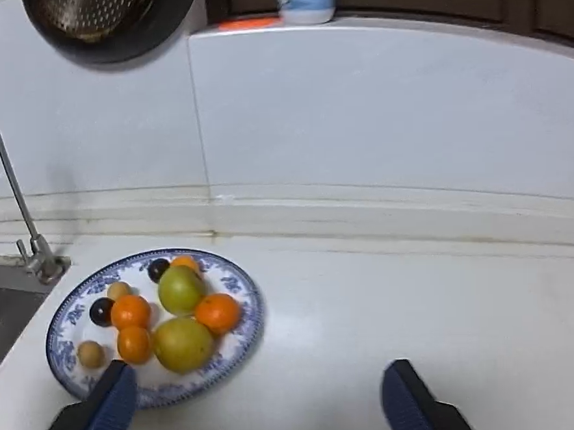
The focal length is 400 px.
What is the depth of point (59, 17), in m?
0.344
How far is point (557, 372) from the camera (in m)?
0.287
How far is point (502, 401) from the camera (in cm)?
27.7
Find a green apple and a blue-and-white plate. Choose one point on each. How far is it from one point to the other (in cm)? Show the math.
Green apple: pixel (182, 290), depth ≈ 37.5 cm
Blue-and-white plate: pixel (71, 328), depth ≈ 38.2 cm
Gap across the image ≈ 13.1 cm
Depth gap = 38.2 − 37.5 = 0.7 cm
Straight-line distance = √(gap across the image² + depth gap²) = √(13.1² + 0.7²) = 13.1 cm
